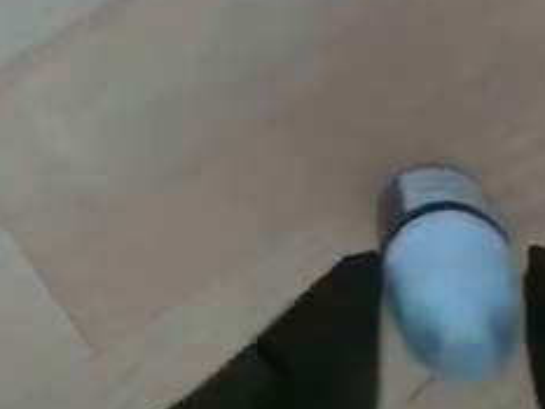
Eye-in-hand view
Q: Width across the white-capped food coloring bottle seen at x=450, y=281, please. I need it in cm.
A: 1.6cm
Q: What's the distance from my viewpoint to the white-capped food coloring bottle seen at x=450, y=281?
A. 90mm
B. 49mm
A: A. 90mm
